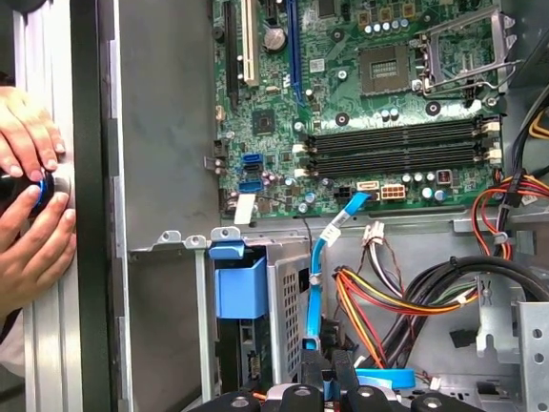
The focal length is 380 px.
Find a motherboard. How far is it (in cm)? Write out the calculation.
Position in the image: (355, 89)
Opposite edges: (216, 102), (496, 98)
Apparent span = √((496 - 216)² + (102 - 98)²) = 280 px
Real span ≈ 24.2 cm
Depth = focal length × real span / apparent span = 380 × 24.2 / 280 = 32.8 cm
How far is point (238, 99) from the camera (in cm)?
34.9
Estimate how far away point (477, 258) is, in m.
0.25
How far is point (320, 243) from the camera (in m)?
0.28
